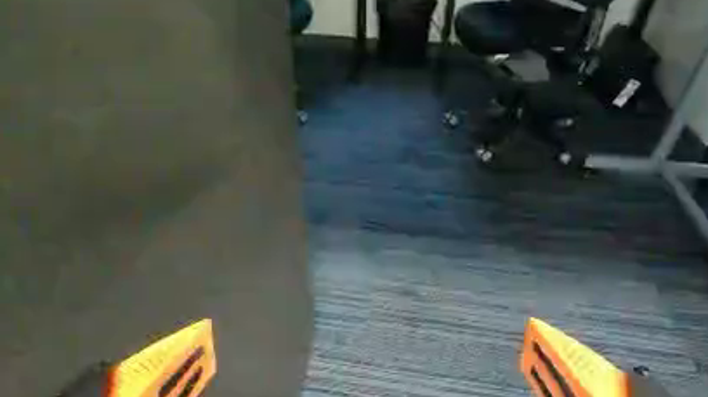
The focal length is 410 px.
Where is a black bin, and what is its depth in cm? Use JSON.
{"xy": [406, 11], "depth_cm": 248.6}
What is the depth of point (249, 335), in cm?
61.4
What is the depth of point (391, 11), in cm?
249.8
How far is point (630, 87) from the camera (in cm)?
214.4
